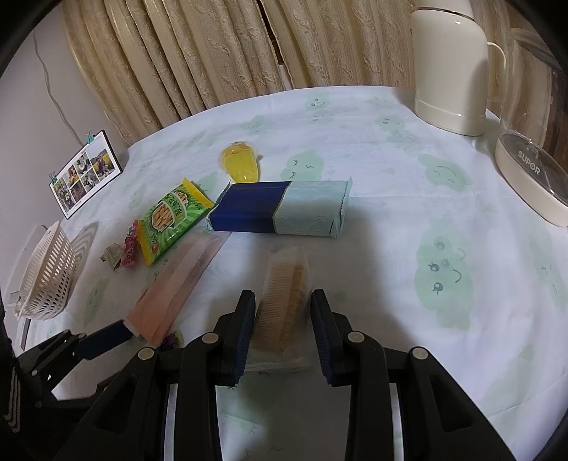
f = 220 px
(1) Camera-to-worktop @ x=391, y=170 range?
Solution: Roughly 18.4 centimetres from the viewpoint.
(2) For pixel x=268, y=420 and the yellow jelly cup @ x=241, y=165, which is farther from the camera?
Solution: The yellow jelly cup @ x=241, y=165 is more distant.
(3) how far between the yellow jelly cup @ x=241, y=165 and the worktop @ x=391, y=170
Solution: About 15.0 centimetres.
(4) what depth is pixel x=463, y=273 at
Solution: Roughly 10.7 centimetres.
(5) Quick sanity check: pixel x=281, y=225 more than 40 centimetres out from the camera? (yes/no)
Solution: no
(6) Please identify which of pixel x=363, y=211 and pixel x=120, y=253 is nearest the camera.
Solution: Pixel x=363, y=211 is the nearer one.
